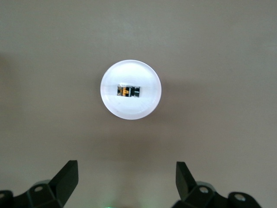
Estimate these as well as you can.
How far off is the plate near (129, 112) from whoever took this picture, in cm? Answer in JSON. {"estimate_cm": 53.6}
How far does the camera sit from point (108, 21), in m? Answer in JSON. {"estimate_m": 0.476}
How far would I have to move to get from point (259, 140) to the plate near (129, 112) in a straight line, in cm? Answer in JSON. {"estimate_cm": 45.7}
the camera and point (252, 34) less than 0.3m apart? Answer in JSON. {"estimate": false}
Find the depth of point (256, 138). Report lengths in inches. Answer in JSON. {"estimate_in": 22.4}
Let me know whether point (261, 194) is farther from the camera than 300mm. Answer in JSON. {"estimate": true}
